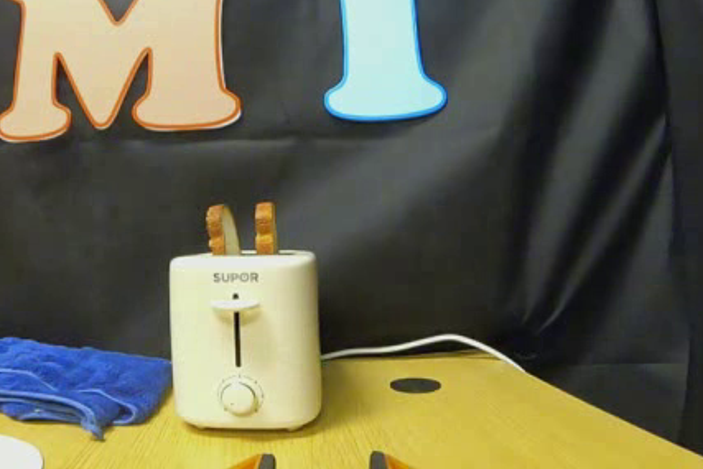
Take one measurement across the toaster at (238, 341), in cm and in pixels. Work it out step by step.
Real span: about 12.9 cm
Endpoints: (172, 345), (318, 338)
Span in pixels = sqrt((318 - 172)^2 + (345 - 338)^2) = 146 px
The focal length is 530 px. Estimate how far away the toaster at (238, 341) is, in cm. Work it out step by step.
Distance = focal length * real span / span in pixels = 530 * 12.9 / 146 = 46.8 cm
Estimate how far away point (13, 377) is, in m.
0.456
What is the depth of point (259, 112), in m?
0.737
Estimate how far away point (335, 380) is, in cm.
61.2
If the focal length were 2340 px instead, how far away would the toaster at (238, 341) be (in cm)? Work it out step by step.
Distance = focal length * real span / span in pixels = 2340 * 12.9 / 146 = 206.8 cm
